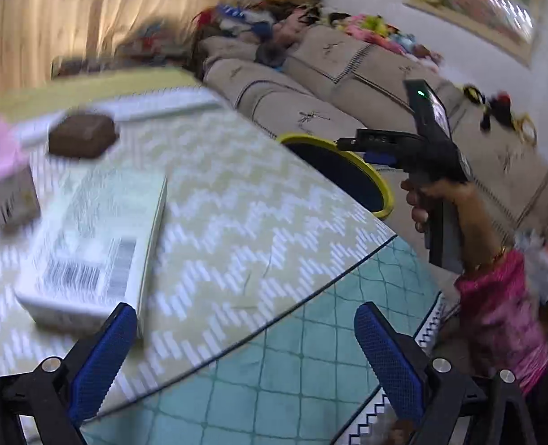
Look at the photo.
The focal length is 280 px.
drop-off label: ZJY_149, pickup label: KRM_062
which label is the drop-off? The drop-off label is ZJY_149.
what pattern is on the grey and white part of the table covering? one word Zigzag
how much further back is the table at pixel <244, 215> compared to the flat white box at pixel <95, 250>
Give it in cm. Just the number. 10.8
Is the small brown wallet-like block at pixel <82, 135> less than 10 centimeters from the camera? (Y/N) N
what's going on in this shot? A gripper is over a patterned table with a pale box and a small dark brown block on it, while a person's hand holds a black device beside a sofa piled with toys.
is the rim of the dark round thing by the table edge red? No, it's yellow.
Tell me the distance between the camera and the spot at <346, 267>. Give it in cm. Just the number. 22.6
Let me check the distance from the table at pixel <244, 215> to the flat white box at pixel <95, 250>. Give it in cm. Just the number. 13.0
